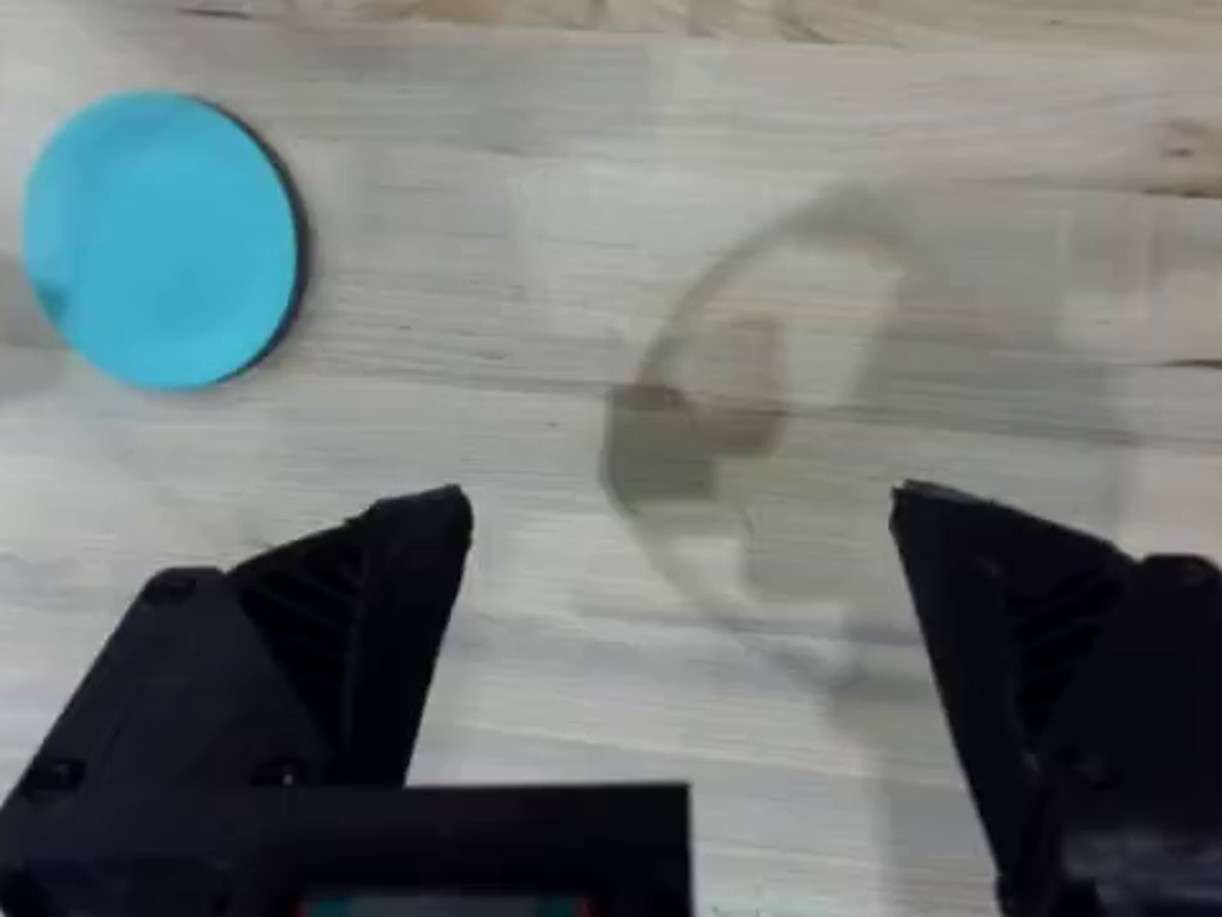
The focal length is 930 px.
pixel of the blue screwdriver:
can't see any blue screwdriver
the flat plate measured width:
119 mm
